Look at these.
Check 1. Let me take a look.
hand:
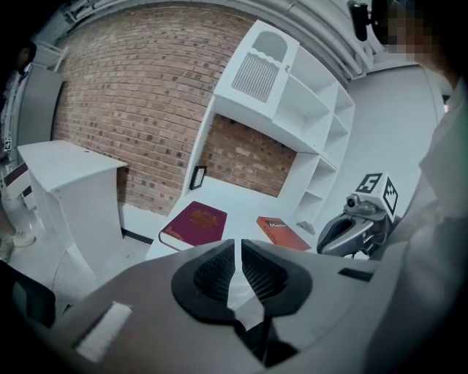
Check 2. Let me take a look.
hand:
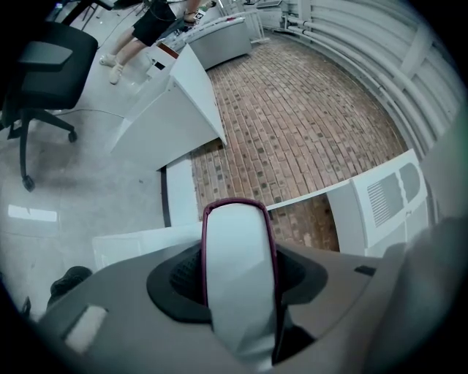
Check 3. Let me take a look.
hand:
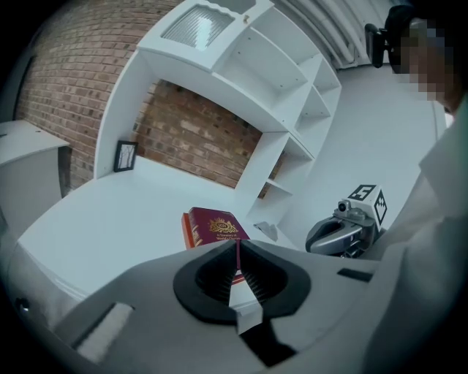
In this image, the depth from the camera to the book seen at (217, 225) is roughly 31.6 cm.
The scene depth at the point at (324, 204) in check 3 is 75.2 cm.
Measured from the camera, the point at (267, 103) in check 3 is 58.8 cm away.
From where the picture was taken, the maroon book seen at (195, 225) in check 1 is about 31.2 cm away.
